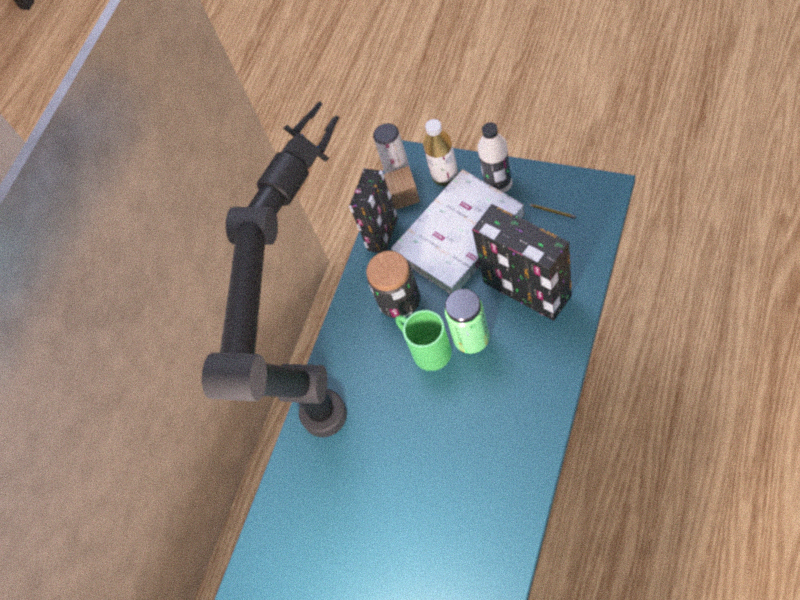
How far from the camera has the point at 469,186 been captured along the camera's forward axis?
186.7 centimetres

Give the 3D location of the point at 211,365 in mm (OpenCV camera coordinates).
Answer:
(-260, 90, 1280)

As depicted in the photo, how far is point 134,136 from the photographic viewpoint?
1.700m

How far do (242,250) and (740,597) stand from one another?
4.518ft

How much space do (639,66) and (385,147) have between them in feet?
4.249

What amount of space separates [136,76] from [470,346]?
2.545 feet

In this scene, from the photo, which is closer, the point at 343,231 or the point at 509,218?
the point at 509,218

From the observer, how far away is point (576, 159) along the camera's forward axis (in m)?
2.698

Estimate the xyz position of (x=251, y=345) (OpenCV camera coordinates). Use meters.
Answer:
(-0.213, 0.065, 1.334)

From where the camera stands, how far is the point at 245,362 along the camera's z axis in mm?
1273

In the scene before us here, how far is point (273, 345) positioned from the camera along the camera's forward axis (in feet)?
8.005

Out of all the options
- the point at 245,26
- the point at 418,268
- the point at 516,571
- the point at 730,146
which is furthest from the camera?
the point at 245,26

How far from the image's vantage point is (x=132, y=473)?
191.6 cm

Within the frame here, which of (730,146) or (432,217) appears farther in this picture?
(730,146)

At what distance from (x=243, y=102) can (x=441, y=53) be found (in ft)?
3.654

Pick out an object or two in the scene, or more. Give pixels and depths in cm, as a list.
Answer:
- jar (467, 321): 161.8 cm
- box (374, 210): 176.2 cm

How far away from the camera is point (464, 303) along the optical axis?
162.5 centimetres

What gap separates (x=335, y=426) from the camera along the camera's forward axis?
66.15 inches
